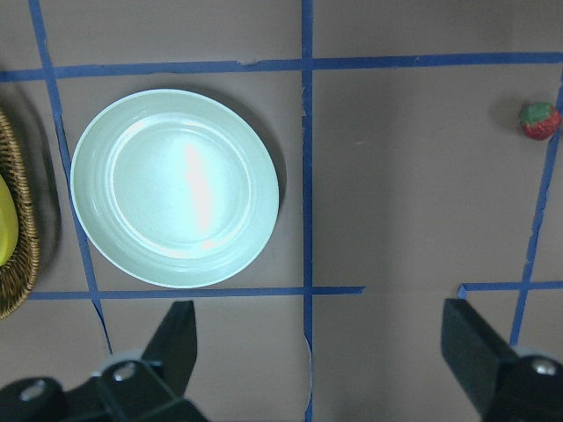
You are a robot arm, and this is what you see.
In this picture, the plate at (174,191) is left of the gripper or right?
Answer: left
Still short of the plate at (174,191) after the jaws advance 60 centimeters straight ahead? Write 1 for yes and 0 for no.
Answer: 0
